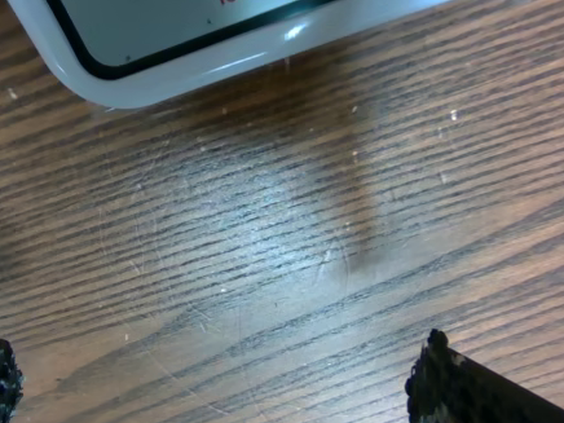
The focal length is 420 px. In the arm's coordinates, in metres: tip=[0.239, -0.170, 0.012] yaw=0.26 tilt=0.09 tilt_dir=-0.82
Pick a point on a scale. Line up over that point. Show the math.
Scale: at (140, 40)
Going straight down, the gripper lands at: (217, 296)
Gap right in the picture ≈ -0.012 m
Gap up in the picture ≈ 0.068 m
Picture right, in the arm's axes = (cos(yaw), sin(yaw)) = (cos(0.26), sin(0.26)) = (0.966, 0.257)
Picture up, in the arm's axes = (-sin(yaw), cos(yaw)) = (-0.257, 0.966)
Move = gap right × picture right + gap up × picture up = -0.012 × (0.966, 0.257) + 0.068 × (-0.257, 0.966) = (-0.029, 0.063) m
Goal = tip + move = (0.239, -0.170) + (-0.029, 0.063) = (0.210, -0.107) m
Distance to move = √((-0.029)² + 0.063²) = 0.069 m
Lined up to begin with (within 0.02 m)? 0.069 ≥ 0.02, so no
